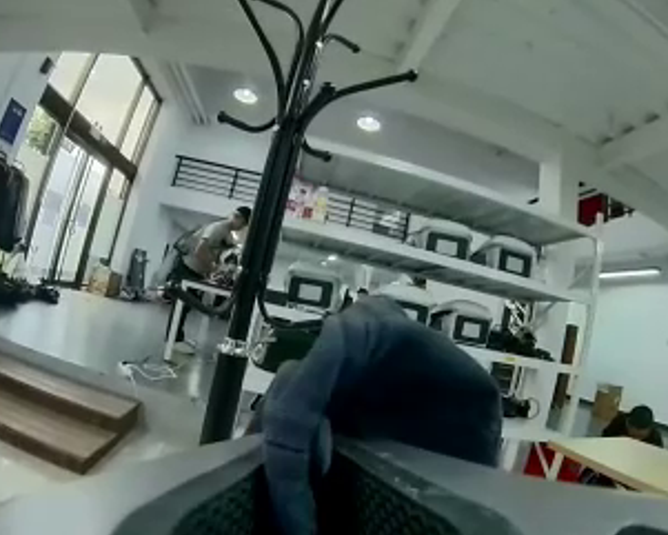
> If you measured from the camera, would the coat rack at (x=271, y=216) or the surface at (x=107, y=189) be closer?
The coat rack at (x=271, y=216)
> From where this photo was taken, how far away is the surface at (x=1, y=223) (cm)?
About 223.3 cm
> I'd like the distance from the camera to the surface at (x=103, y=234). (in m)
About 4.872 m
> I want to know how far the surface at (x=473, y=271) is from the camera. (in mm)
About 1645 mm
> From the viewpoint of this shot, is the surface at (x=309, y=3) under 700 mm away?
No
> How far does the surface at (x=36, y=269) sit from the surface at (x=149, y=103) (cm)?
About 363.4 cm
